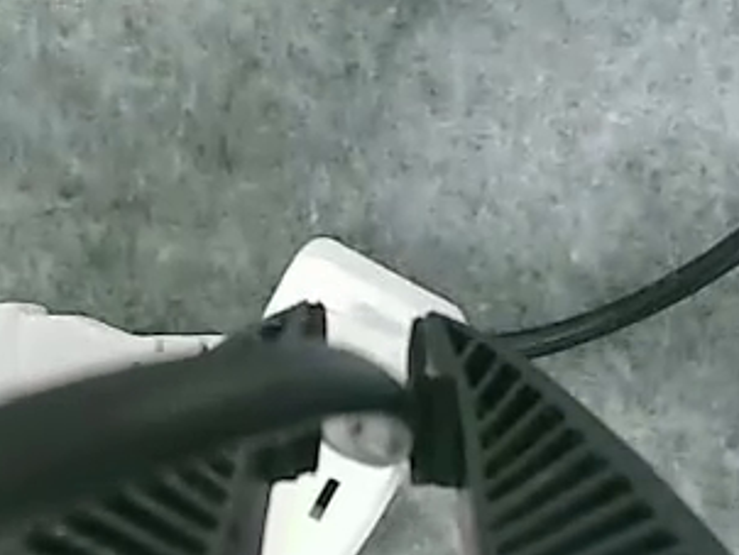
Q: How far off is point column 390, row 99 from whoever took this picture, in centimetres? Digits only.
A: 18.1
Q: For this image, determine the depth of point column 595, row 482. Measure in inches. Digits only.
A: 3.9
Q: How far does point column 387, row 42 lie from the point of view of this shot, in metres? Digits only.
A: 0.182
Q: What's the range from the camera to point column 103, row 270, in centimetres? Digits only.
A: 19.0
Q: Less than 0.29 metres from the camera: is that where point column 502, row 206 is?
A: Yes.
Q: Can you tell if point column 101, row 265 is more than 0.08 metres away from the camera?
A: Yes.
